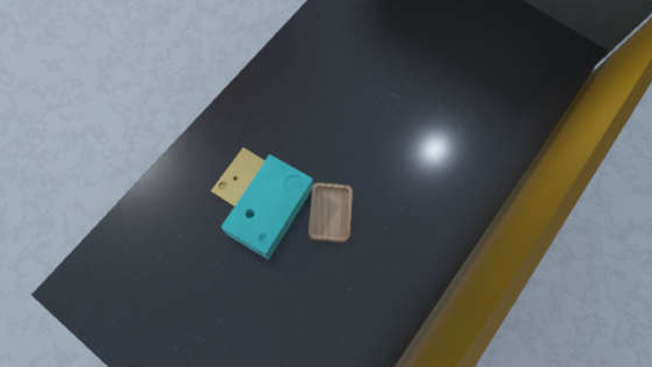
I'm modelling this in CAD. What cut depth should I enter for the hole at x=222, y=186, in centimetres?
1.1
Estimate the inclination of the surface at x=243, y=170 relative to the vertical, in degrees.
89
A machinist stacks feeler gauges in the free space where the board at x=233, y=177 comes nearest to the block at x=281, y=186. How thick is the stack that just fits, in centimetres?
1.1
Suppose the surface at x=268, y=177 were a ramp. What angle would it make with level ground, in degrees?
0
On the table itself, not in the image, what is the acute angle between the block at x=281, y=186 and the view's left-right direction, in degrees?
60
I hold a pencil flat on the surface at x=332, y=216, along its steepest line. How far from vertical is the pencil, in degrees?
90
